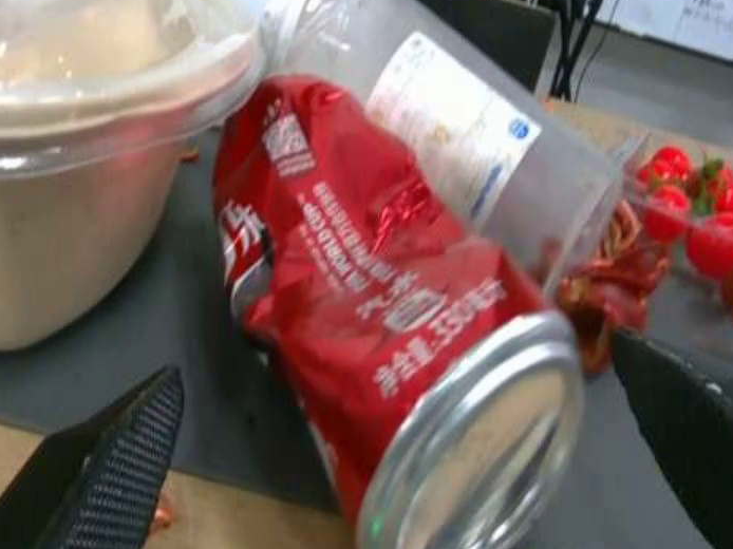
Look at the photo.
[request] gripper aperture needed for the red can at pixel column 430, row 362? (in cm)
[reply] 4.8
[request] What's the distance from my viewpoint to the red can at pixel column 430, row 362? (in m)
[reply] 0.087
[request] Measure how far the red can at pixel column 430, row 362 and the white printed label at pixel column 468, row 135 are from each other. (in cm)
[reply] 11.3
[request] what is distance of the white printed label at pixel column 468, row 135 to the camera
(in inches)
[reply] 7.2
